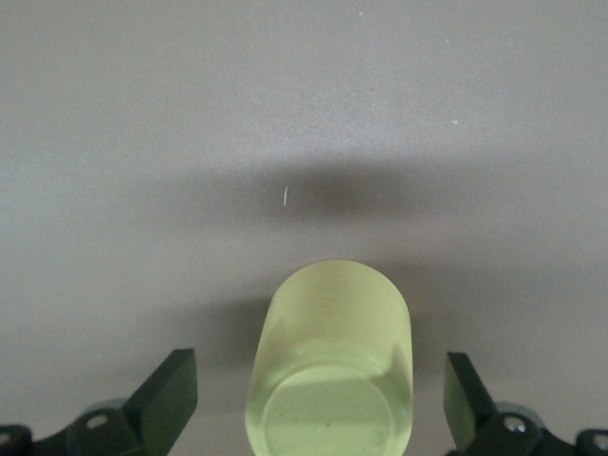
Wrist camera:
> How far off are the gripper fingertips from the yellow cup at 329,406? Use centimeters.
2.9 cm.
